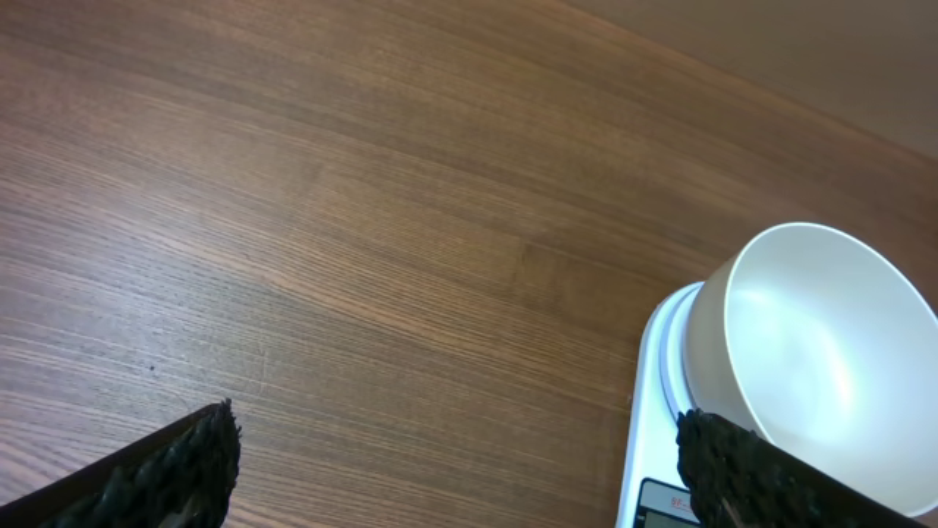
Where along the depth axis is the scale at (655, 497), counting from the camera? Roughly is fine. Write numbers in words. Answer: Thirty centimetres
Vertically, in the tool's frame, how far is it from the tool tip's line to the scale at (655, 497)? Roughly is fine. Write numbers in words. Answer: Nineteen centimetres down
I need to line up with the scale at (655, 497). How far sideways? Roughly is fine. Write numbers in words. Answer: Twelve centimetres to the right
